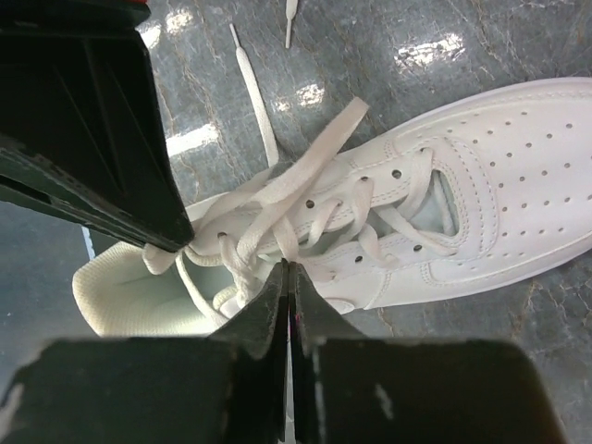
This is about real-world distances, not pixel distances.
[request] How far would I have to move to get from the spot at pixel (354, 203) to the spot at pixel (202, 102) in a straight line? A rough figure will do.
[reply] 0.19 meters
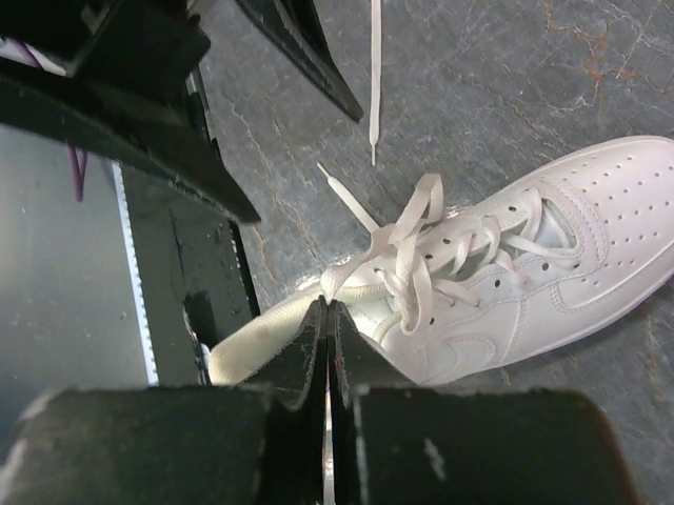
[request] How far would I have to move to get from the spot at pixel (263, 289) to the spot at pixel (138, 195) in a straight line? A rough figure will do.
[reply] 0.19 meters
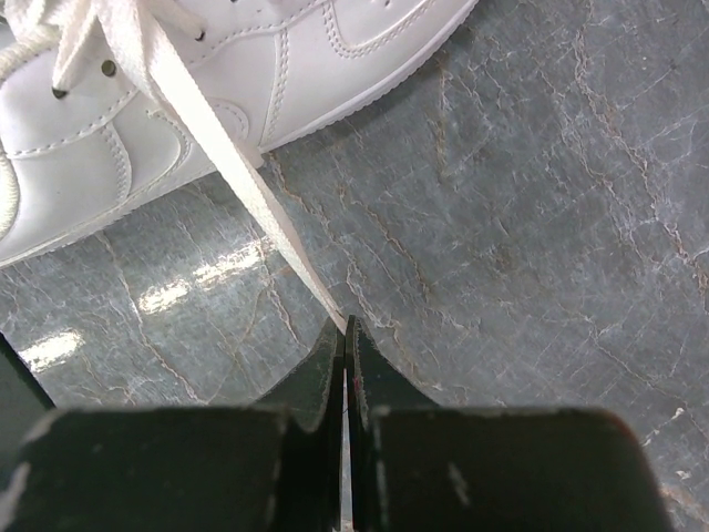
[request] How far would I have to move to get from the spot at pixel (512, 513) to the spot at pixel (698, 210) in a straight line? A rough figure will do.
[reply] 0.26 meters
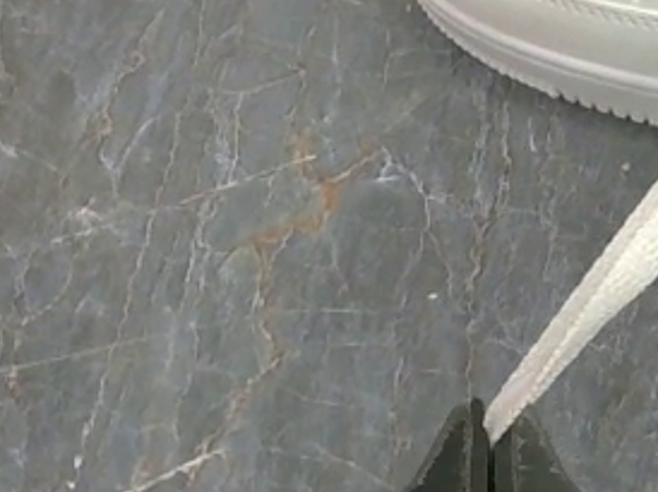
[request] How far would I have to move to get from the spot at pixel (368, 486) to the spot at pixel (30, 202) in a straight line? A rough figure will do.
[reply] 0.15 meters
